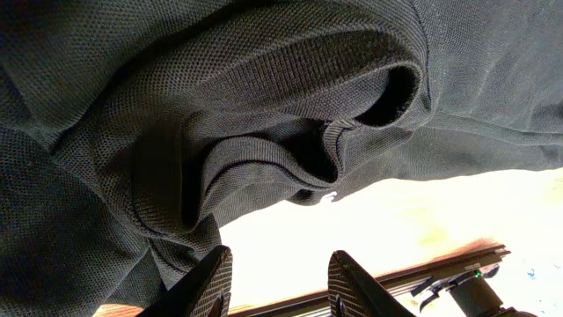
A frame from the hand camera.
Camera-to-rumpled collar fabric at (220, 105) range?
The camera sees the rumpled collar fabric at (220, 105) at a depth of 8.9 cm.
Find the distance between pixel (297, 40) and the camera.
Seen from the camera, pixel (297, 40) lies at a depth of 7.2 cm.
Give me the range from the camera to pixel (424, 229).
Measured from the camera, pixel (424, 229) is 33.0 cm away.
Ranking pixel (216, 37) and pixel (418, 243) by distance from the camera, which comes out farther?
Of the pair pixel (216, 37) and pixel (418, 243), the one farther out is pixel (418, 243).
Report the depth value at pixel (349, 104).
From where the picture was taken, pixel (349, 104) is about 9.5 cm away.
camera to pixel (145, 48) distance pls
In this image, the depth of pixel (145, 48) is roughly 7.3 cm.
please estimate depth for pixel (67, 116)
Pixel (67, 116) lies at roughly 7.2 cm from the camera.
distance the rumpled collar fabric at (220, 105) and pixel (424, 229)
The rumpled collar fabric at (220, 105) and pixel (424, 229) sit about 31.9 cm from each other.
